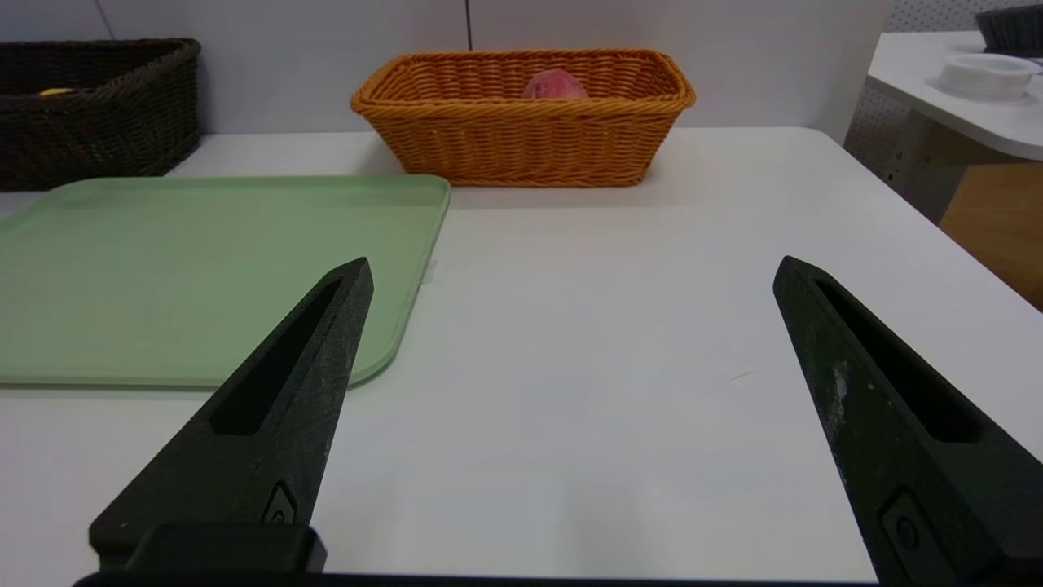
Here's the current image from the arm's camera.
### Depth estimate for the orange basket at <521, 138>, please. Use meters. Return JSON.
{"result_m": 0.448}

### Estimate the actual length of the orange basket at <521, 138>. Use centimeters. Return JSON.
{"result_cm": 26.0}

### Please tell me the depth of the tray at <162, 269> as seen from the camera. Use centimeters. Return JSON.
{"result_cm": 39.5}

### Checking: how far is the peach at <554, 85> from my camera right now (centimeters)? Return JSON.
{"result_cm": 49.8}

